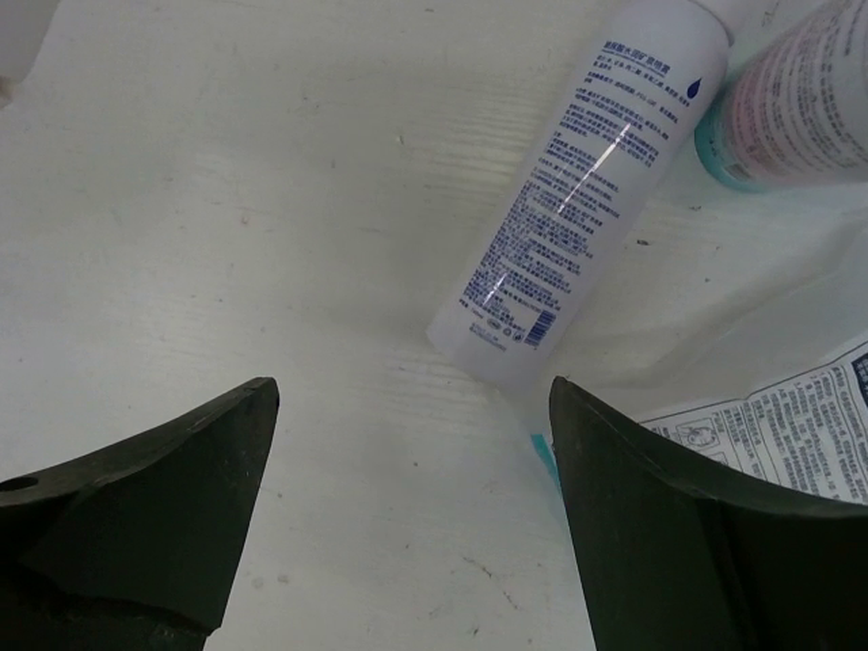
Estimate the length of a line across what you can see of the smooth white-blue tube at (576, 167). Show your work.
Real size ≈ 3.9 cm
Opposite edges: (537, 143), (642, 207)
Size in the image = √((642 − 537)² + (207 − 143)²) = 123 px
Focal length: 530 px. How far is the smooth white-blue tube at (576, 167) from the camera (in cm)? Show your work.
Depth = focal length × real size ÷ size in the image = 530 × 3.9 ÷ 123 = 16.8 cm
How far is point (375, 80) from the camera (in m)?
0.21
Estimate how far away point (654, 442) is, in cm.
9.8
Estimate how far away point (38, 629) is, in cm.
6.5
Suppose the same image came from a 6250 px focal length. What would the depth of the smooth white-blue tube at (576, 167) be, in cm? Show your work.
Depth = focal length × real size ÷ size in the image = 6250 × 3.9 ÷ 123 = 198.2 cm
